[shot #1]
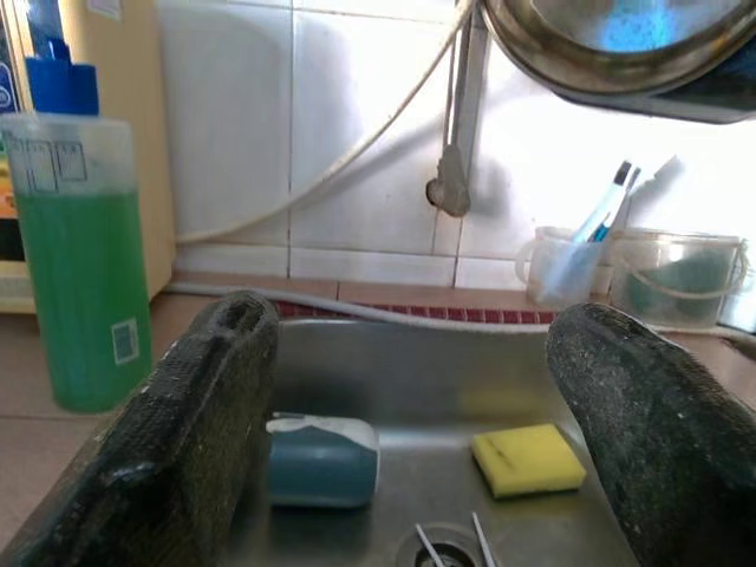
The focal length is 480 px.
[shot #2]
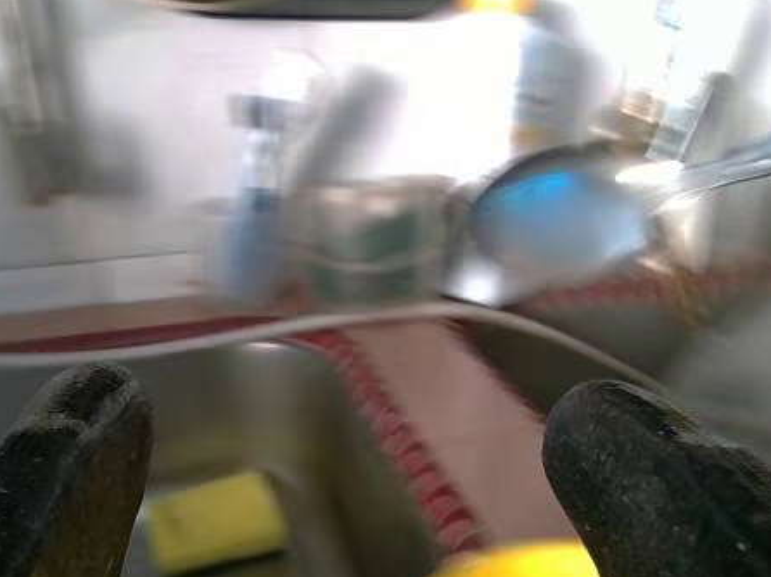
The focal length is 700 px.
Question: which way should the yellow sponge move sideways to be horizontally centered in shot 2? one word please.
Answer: right

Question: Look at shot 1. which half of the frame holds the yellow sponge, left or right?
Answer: right

